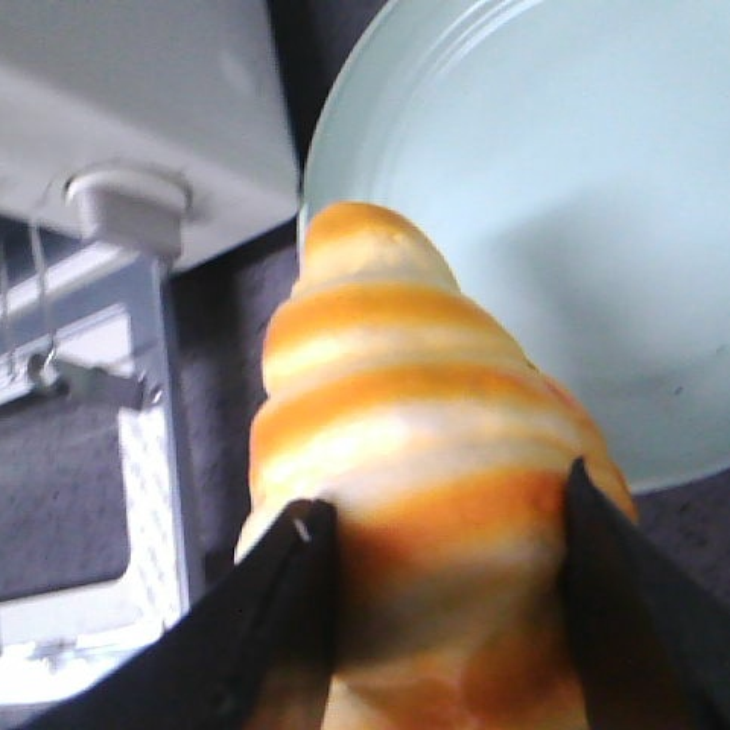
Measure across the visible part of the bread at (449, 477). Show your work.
Physical size ≈ 6.4 cm
Edge pixels: (252, 456), (628, 497)
Size in the image = √((628 − 252)² + (497 − 456)²) = 378 px
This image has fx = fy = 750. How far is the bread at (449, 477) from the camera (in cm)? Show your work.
Depth = focal length × physical size ÷ size in the image = 750 × 6.4 ÷ 378 = 12.7 cm
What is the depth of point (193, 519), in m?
0.262
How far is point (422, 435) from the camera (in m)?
0.118
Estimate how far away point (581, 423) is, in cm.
13.2
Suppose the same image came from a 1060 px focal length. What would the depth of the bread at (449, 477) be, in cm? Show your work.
Depth = focal length × physical size ÷ size in the image = 1060 × 6.4 ÷ 378 = 17.9 cm
